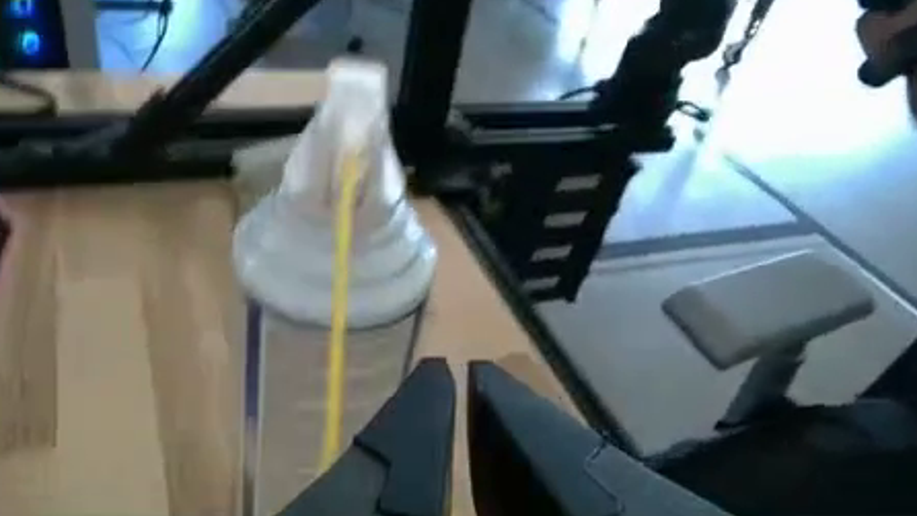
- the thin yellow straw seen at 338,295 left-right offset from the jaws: 0.028 meters to the left
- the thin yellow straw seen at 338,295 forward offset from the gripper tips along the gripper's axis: 0.074 meters
